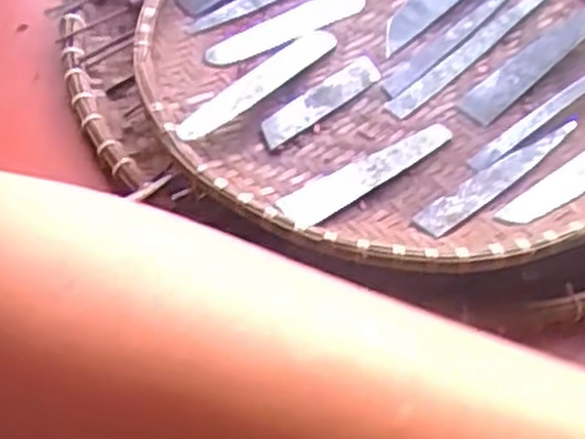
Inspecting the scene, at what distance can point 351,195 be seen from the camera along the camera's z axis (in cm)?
45.7

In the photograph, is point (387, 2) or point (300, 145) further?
point (387, 2)

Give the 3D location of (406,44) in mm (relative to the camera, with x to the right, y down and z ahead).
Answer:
(75, -116, 530)

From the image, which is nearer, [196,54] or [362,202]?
[362,202]

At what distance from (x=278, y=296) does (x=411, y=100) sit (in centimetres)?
35.8

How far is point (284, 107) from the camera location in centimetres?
48.8

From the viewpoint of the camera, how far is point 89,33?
0.578 meters

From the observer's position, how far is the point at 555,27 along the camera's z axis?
1.776ft

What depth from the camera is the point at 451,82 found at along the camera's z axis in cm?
51.5

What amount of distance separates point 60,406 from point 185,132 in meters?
0.288

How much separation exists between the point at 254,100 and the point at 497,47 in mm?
173

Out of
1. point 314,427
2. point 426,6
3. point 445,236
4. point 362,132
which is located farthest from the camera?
point 426,6

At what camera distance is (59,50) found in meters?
0.563

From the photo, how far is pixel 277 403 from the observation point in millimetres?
154

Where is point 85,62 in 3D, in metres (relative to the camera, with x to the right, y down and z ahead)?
(-0.145, -0.110, 0.555)

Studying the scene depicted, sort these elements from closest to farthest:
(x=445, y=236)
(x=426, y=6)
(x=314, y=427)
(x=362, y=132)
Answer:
(x=314, y=427) < (x=445, y=236) < (x=362, y=132) < (x=426, y=6)

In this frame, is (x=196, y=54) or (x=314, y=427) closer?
(x=314, y=427)

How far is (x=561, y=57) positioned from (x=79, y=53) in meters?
0.326

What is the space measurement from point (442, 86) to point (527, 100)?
53 millimetres

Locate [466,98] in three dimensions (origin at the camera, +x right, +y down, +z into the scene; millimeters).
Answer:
(110, -76, 505)

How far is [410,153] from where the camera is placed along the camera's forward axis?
48.0 centimetres

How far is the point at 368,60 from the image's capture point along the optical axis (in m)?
0.527

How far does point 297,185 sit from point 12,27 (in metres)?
0.296
